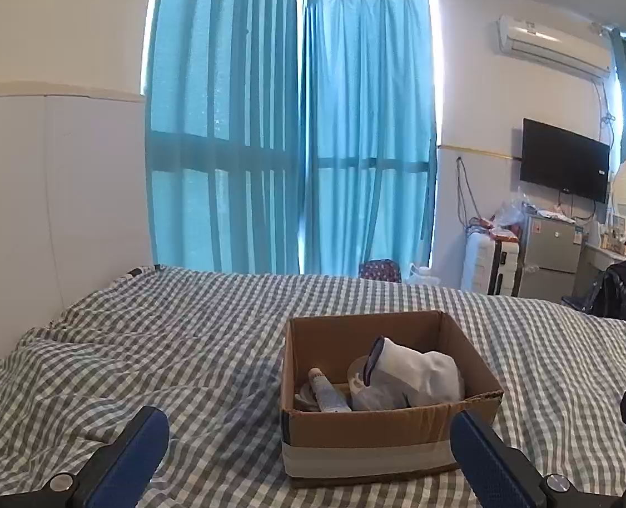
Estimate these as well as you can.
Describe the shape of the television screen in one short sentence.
The television screen is rectangular.
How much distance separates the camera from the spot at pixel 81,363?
0.39 meters
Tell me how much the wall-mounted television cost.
Can't tell from the photo.
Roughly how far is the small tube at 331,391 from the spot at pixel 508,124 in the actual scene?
2.28 meters
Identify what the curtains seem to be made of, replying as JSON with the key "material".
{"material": "fabric"}
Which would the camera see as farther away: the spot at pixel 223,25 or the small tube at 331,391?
the spot at pixel 223,25
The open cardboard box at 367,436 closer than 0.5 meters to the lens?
yes
